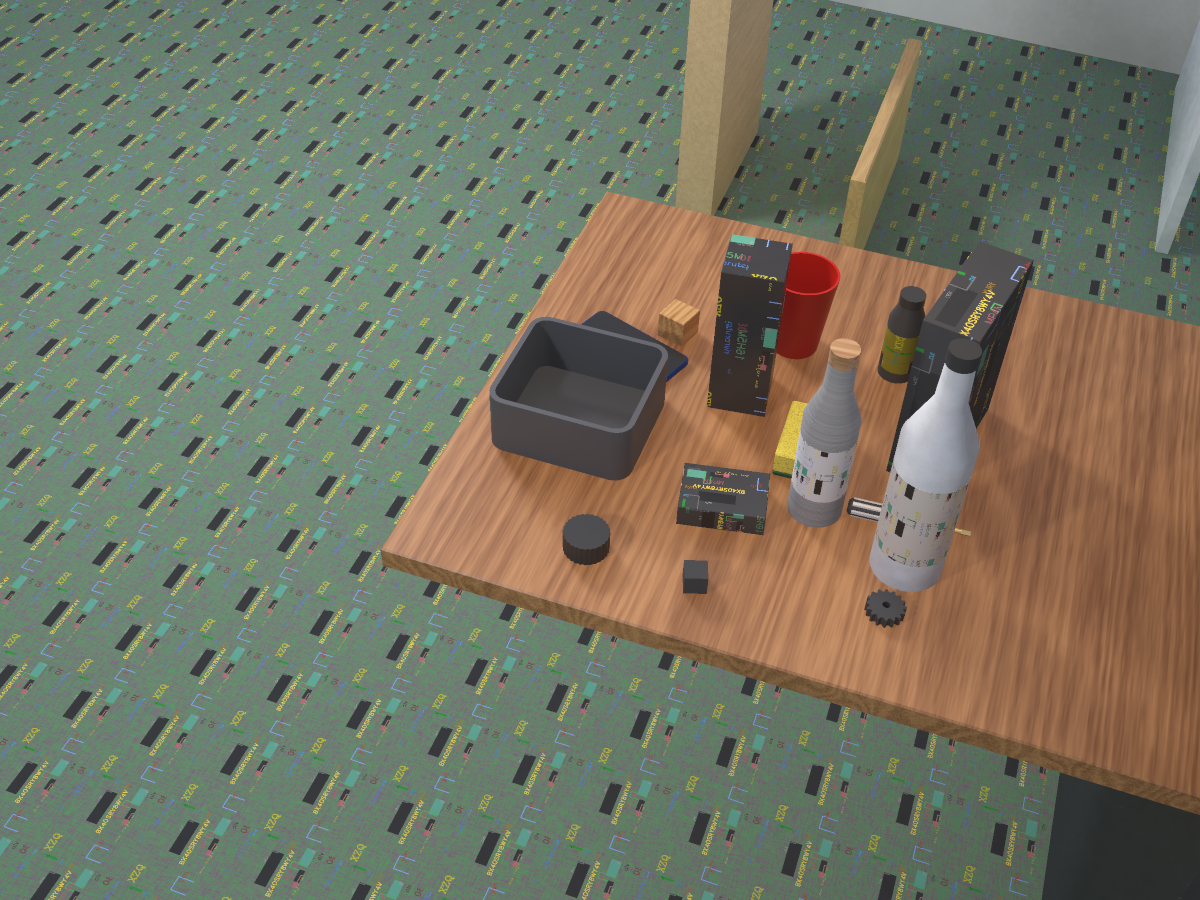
excess range of the cube @ (x=678, y=322) relative to the surface at (x=461, y=555)	0.22m
excess range of the bin @ (x=580, y=390) relative to the surface at (x=890, y=610)	0.24m
excess range of the bottle @ (x=902, y=335) relative to the surface at (x=927, y=474)	0.30m
distant one of the surface at (x=1087, y=363), the surface at (x=525, y=308)	the surface at (x=525, y=308)
the box @ (x=723, y=499) or the surface at (x=972, y=377) in front	the surface at (x=972, y=377)
lens-to-surface at (x=988, y=575) distance	1.44m
